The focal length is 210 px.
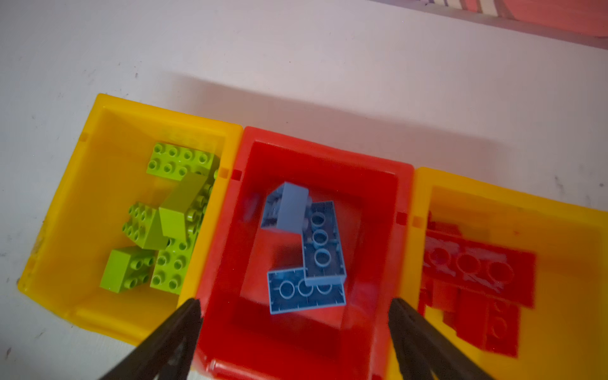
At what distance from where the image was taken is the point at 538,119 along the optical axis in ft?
0.727

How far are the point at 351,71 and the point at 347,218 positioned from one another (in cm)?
15.8

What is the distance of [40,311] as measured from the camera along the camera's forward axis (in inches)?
8.64

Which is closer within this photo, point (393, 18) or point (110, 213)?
point (110, 213)

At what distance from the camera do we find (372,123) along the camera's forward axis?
0.760ft

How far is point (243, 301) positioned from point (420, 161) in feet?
0.726

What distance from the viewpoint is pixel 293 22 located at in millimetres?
262

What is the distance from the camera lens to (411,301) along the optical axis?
12.6 centimetres

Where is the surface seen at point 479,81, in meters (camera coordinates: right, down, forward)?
(0.205, -0.110, 0.233)

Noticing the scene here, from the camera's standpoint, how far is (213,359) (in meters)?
0.157

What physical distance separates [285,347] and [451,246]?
15.5cm

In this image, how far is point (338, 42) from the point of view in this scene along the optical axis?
9.96 inches

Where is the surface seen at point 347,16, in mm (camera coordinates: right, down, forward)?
(67, -196, 259)

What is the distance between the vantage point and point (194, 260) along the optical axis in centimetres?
14.0

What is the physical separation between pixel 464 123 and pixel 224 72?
0.273 m

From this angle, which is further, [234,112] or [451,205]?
[234,112]

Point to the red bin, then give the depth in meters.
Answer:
(328, 154), 0.146 meters

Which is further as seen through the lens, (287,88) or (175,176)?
(287,88)
